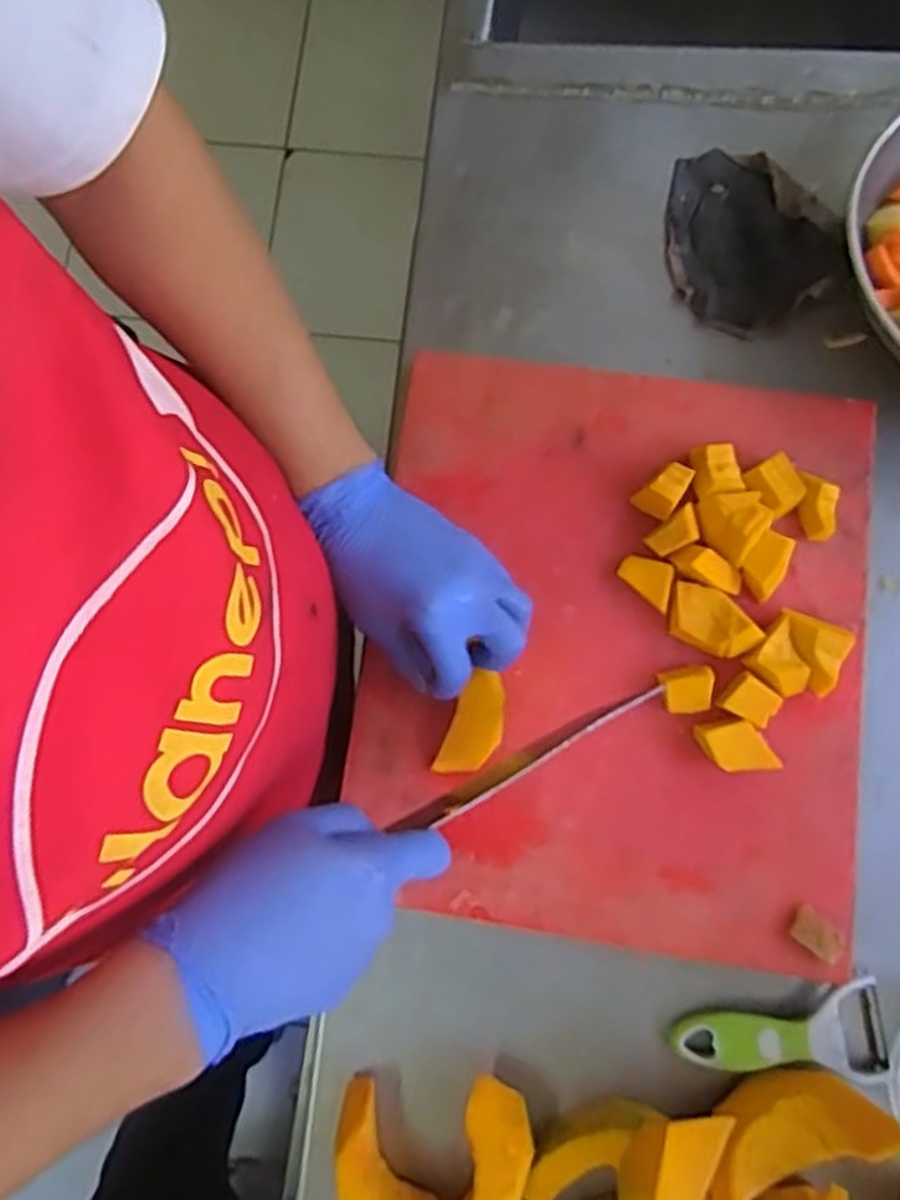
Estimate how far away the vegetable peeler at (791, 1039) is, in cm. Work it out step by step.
Opposite edges: (670, 1048), (880, 1005)
Actual size ≈ 13.7 cm
Size in pixels = √((880 − 670)² + (1048 − 1005)²) = 214 px
Focal length ≈ 830 px
Depth = focal length × actual size ÷ size in pixels = 830 × 13.7 ÷ 214 = 53.1 cm
